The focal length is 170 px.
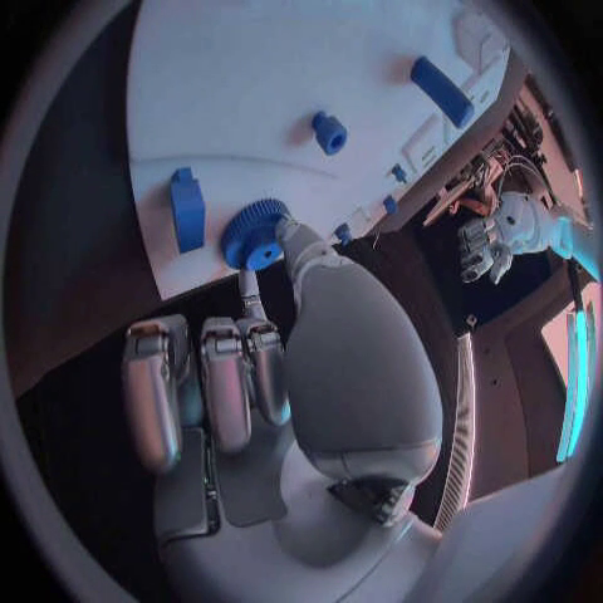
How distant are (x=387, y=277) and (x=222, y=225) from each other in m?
1.656

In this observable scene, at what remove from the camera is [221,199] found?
3.29 inches

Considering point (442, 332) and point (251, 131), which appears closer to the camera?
point (251, 131)

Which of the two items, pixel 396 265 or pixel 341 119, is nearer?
pixel 341 119

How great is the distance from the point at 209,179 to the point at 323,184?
0.287ft

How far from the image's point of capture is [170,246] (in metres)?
0.086

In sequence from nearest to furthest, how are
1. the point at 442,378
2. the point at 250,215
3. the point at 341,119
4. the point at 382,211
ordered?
the point at 341,119 < the point at 250,215 < the point at 382,211 < the point at 442,378

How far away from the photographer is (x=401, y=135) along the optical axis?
4.28 inches

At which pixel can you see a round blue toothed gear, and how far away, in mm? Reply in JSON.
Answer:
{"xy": [256, 233], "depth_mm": 112}

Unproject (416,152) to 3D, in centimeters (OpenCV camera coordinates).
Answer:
(13.9, -13.8, 13.9)

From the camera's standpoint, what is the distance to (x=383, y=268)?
1490mm

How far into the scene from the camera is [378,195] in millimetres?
213

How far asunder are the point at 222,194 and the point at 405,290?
1.954 metres

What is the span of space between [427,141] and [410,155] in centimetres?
3.0

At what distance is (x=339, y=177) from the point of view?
12.4 cm

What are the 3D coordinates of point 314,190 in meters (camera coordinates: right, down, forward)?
(0.014, -0.070, 0.123)

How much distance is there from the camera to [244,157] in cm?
6.4

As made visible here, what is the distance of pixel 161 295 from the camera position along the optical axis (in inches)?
4.52
